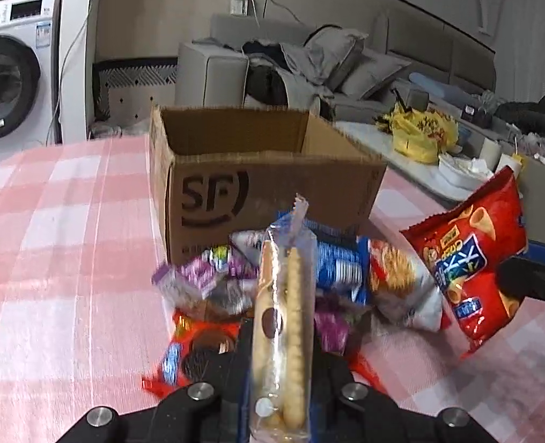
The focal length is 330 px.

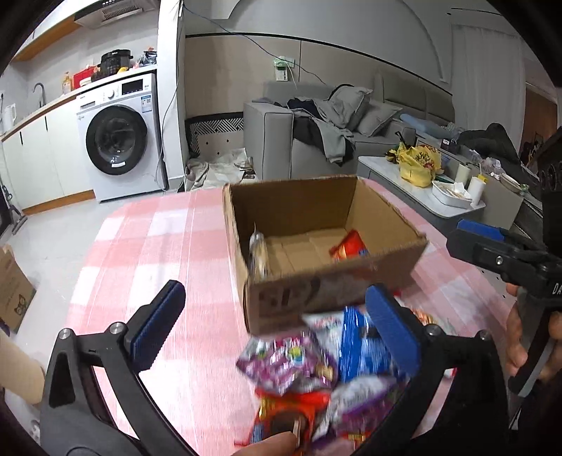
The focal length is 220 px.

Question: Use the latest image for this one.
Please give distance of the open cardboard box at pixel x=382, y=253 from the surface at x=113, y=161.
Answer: 2.04 meters

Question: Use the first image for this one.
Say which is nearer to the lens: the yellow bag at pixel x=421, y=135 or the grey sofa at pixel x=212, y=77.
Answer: The yellow bag

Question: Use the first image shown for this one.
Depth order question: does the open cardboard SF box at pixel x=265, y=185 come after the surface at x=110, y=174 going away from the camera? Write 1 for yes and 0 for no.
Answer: 0

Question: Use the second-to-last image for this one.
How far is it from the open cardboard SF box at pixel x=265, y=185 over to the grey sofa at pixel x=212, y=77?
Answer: 1.58 meters

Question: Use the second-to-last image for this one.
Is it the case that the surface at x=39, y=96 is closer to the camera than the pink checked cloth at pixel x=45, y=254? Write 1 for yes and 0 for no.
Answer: 0

